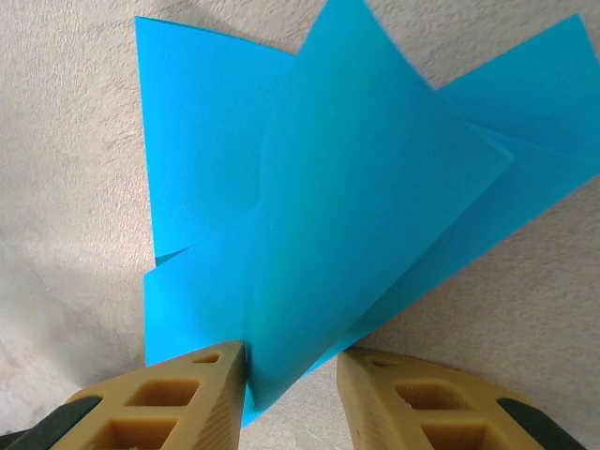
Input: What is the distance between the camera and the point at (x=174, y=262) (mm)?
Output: 100 mm.
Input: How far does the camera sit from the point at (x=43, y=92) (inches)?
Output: 3.8 in.
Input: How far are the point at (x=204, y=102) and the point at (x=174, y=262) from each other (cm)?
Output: 4.7 cm.
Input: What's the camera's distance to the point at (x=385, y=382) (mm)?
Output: 69 mm.
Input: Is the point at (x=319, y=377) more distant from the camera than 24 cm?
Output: Nope.
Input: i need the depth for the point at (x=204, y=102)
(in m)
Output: 0.072 m.
